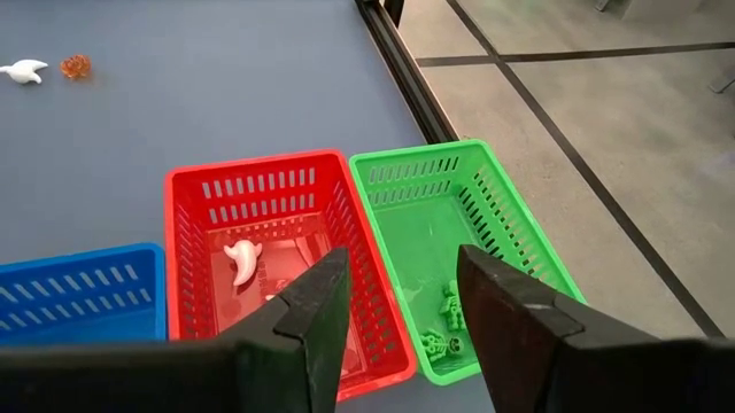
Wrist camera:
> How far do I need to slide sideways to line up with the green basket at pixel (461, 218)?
7 cm to the right
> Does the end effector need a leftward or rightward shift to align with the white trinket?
Left
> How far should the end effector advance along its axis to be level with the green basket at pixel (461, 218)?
Approx. 19 cm
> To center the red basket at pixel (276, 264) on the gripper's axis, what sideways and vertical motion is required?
7 cm to the left, then 8 cm down
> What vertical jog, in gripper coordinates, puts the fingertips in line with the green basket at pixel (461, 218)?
6 cm down
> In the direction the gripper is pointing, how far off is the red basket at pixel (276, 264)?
Approx. 14 cm
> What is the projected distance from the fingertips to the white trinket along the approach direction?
Approx. 13 cm
